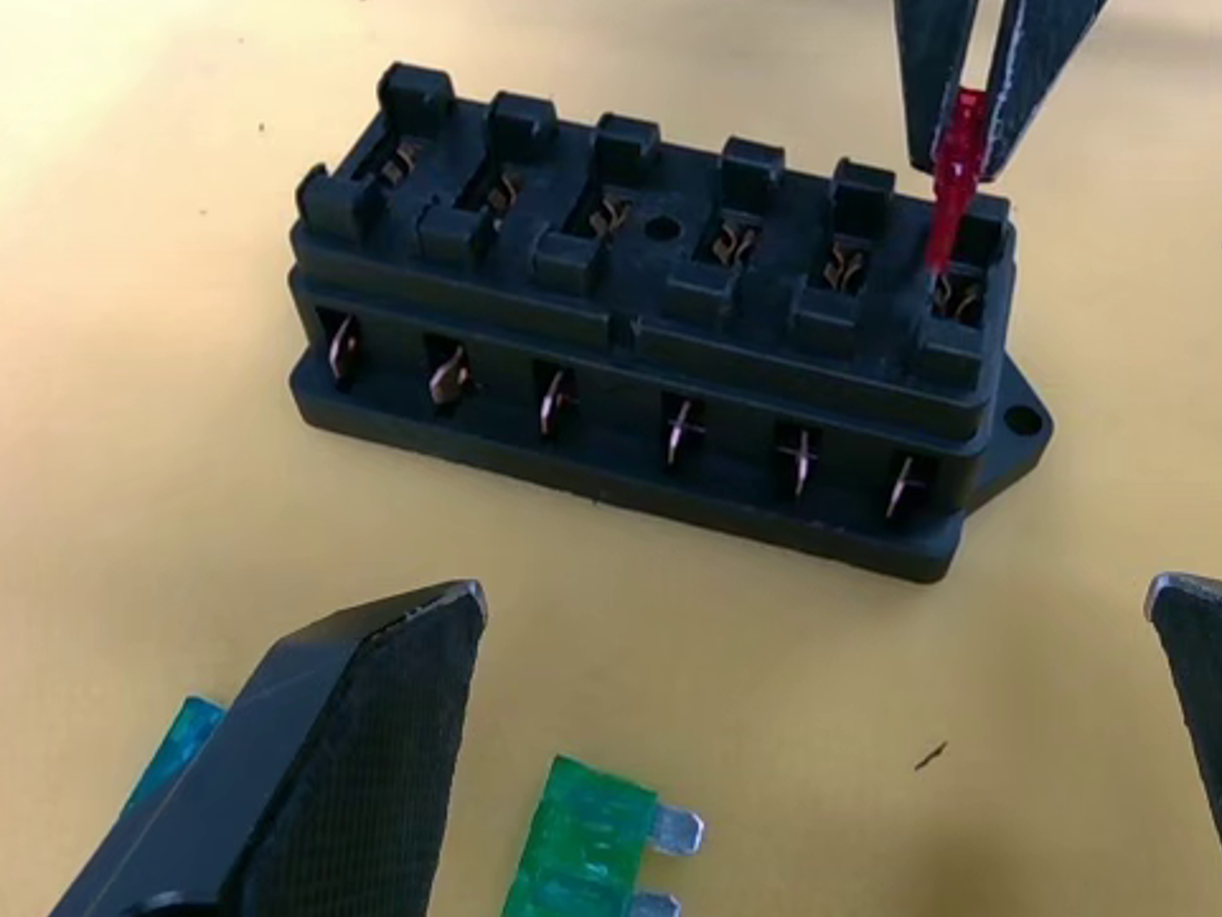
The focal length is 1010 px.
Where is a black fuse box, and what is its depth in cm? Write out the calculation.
Position in the image: (611, 313)
Edge pixels: (295, 224), (1044, 411)
Span in pixels = sqrt((1044 - 295)^2 + (411 - 224)^2) = 772 px
Actual span: about 10.6 cm
Depth = focal length * actual span / span in pixels = 1010 * 10.6 / 772 = 13.9 cm
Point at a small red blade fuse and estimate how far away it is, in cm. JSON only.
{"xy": [961, 146], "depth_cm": 11.2}
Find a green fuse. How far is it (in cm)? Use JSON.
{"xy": [595, 821], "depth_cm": 11.1}
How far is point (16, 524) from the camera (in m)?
0.136
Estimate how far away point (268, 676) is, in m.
0.073
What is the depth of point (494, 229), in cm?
13.2
